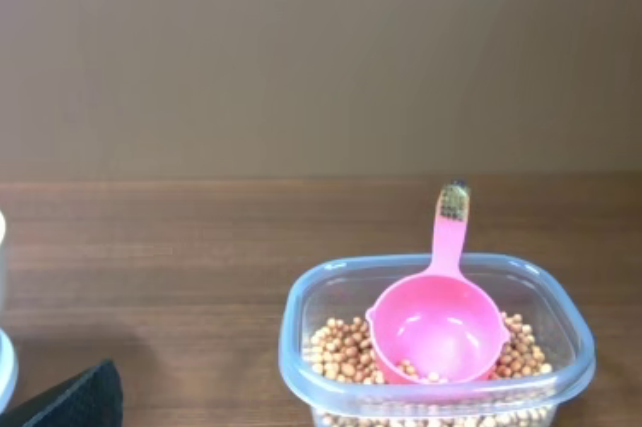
Q1. How far forward must the end effector still travel before its fingertips draw even with the pink scoop, in m?
A1. 0.203 m

Q2. Work out how far left or right the pink scoop is from the claw. (Unit: m)
A2. right 0.026 m

